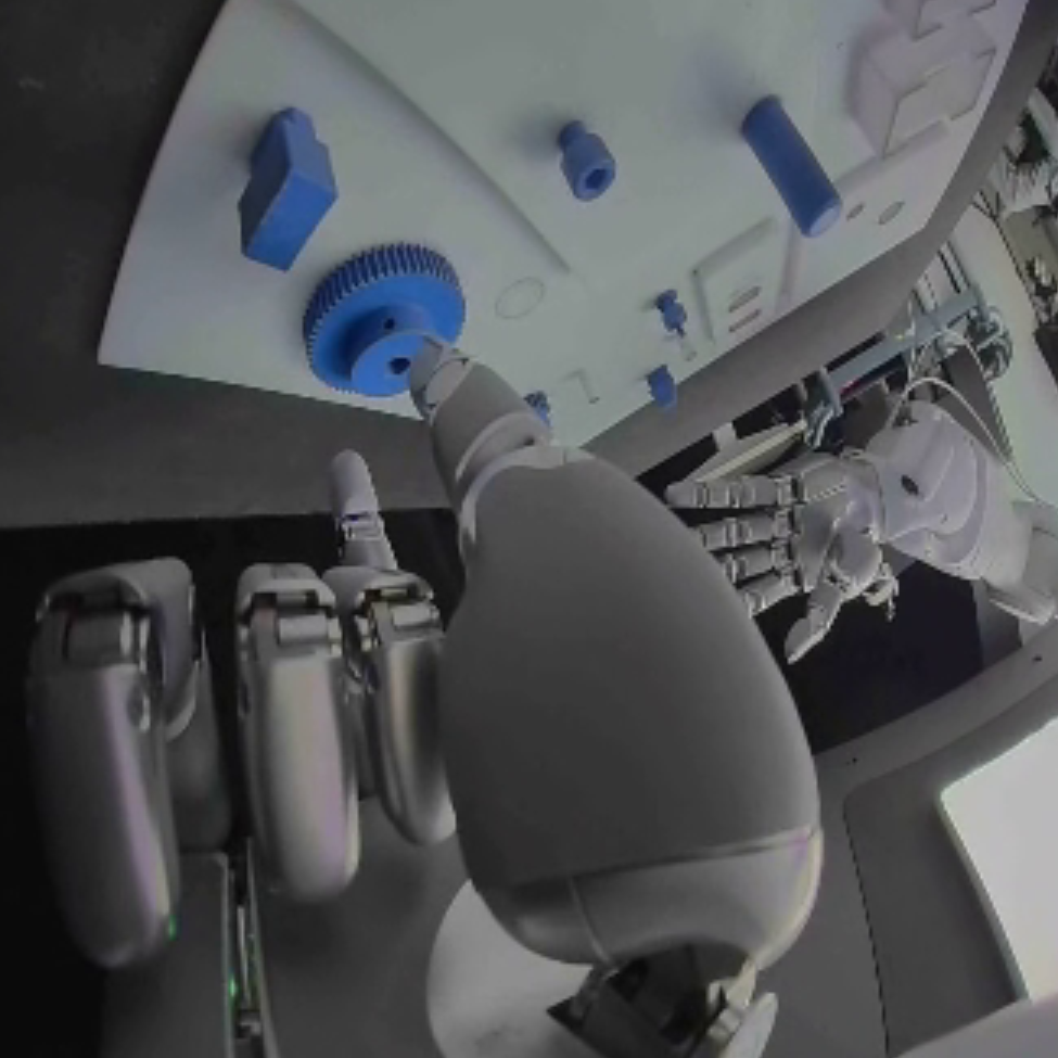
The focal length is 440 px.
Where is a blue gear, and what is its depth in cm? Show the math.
Location: (366, 327)
Opposite edges: (322, 376), (442, 257)
Apparent size = sqrt((442 - 322)^2 + (376 - 257)^2) = 169 px
Actual size ≈ 5.4 cm
Depth = focal length * actual size / apparent size = 440 * 5.4 / 169 = 14.1 cm
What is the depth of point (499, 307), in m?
0.180
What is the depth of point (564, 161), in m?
0.096
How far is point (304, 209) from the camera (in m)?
0.078
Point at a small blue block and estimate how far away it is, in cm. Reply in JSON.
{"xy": [288, 190], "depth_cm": 7.3}
